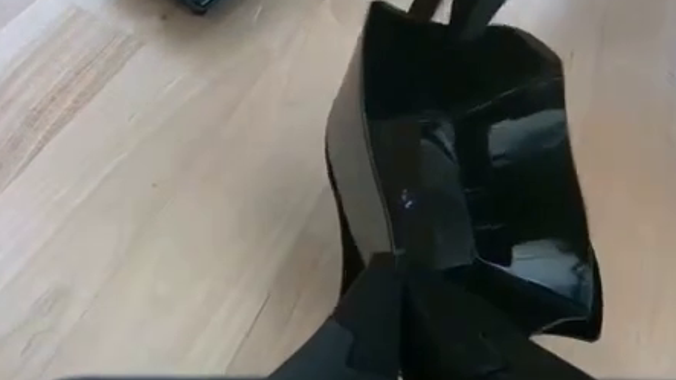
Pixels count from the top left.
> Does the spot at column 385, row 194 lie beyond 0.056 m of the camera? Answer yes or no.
Yes.
